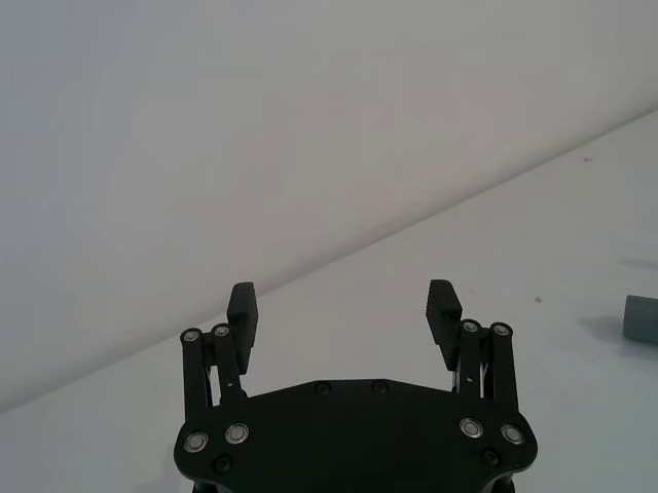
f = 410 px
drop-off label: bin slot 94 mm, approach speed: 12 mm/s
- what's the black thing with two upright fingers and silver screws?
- a robot gripper
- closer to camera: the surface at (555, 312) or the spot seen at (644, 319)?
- The spot seen at (644, 319)
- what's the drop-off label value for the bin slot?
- The bin slot value is 94 mm.
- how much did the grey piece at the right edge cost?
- can't tell from a photo
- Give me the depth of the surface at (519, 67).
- Approx. 19 inches
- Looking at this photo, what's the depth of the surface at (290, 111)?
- Approx. 15 inches
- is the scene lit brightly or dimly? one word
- dimly
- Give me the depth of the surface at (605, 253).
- Approx. 15 inches
